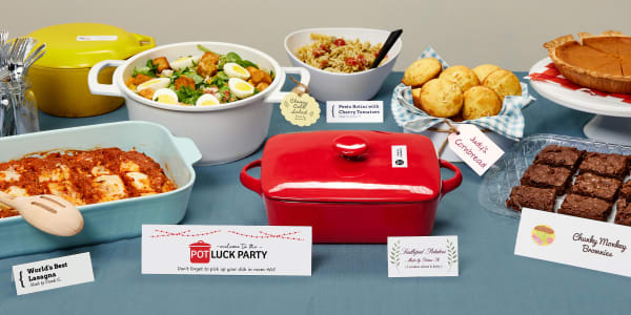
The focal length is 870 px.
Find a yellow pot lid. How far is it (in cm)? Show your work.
Position in the image: (87, 44)
Edges: (29, 36), (155, 42)
Span in the image = √((155 − 29)² + (42 − 36)²) = 126 px
True span ≈ 21.3 cm
Distance = focal length × true span / span in the image = 870 × 21.3 / 126 = 147.1 cm
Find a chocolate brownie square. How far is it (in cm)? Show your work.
Position in the image: (547, 177)
Edges: (523, 175), (570, 179)
Span in the image = √((570 − 523)² + (179 − 175)²) = 47 px
True span ≈ 7.1 cm
Distance = focal length × true span / span in the image = 870 × 7.1 / 47 = 131.4 cm
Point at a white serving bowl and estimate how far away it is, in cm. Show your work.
Position in the image: (202, 122)
Edges: (88, 80), (269, 116)
Span in the image = √((269 − 88)² + (116 − 80)²) = 185 px
True span ≈ 28.4 cm
Distance = focal length × true span / span in the image = 870 × 28.4 / 185 = 133.6 cm
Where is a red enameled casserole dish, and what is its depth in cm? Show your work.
Position in the image: (352, 184)
Edges: (241, 177), (453, 188)
Span in the image = √((453 − 241)² + (188 − 177)²) = 212 px
True span ≈ 28.5 cm
Distance = focal length × true span / span in the image = 870 × 28.5 / 212 = 117.0 cm
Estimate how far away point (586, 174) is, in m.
1.306
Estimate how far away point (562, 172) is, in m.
1.317
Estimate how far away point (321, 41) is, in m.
1.635
